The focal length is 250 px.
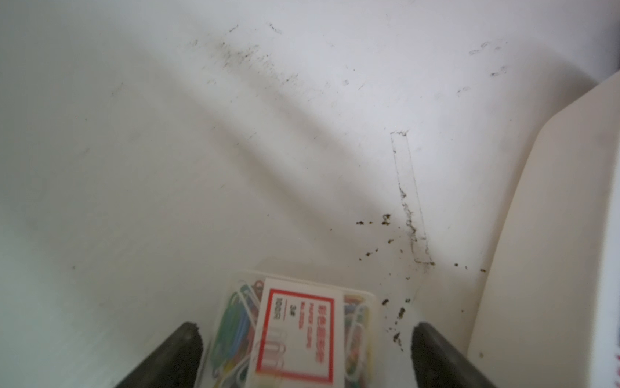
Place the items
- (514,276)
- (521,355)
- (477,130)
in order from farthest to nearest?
(477,130) > (514,276) > (521,355)

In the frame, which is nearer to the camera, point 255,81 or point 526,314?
point 526,314

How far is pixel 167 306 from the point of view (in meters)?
0.12

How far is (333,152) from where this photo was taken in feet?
0.52

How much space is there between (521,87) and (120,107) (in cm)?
29.8

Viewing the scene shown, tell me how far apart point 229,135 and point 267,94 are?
1.50 inches

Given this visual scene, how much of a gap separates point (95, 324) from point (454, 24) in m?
0.32

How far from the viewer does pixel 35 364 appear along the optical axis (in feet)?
0.34

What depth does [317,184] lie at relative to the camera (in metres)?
0.15

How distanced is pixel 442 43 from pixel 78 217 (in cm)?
27.6

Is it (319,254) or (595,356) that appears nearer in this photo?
(595,356)

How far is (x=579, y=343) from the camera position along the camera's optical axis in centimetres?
7.8

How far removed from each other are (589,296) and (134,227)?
190 mm

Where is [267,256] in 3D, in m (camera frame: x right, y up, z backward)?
(-0.024, -0.032, -0.133)

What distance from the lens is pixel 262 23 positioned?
0.18 meters

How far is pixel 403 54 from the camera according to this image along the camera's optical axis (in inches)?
7.76

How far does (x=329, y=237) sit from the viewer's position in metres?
0.14

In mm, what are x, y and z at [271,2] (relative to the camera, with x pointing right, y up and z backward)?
(-30, 138, -191)

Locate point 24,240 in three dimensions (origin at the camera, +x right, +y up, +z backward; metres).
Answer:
(-0.138, -0.021, -0.116)

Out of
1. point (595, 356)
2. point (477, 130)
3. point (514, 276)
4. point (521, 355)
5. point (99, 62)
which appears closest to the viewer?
point (595, 356)

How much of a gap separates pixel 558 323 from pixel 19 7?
0.32m

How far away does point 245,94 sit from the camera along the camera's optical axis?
162mm
